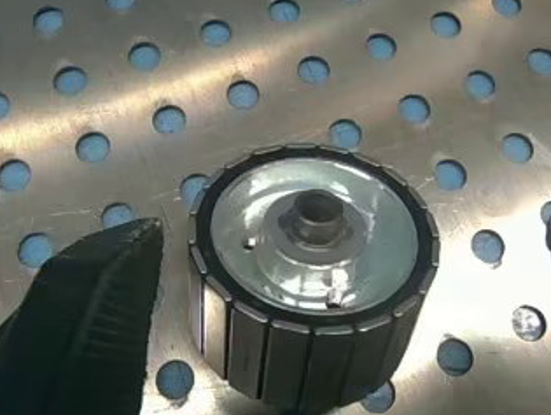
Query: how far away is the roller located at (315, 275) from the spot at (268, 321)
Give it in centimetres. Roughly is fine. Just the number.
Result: 1
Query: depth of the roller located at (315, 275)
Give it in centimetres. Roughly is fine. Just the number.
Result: 11
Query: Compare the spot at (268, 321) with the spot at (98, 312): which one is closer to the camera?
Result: spot at (98, 312)
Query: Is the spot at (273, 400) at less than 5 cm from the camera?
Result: no
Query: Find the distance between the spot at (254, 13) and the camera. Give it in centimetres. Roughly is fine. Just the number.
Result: 18
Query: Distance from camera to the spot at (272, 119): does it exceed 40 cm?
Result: no
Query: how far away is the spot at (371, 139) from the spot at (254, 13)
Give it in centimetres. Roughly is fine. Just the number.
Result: 5
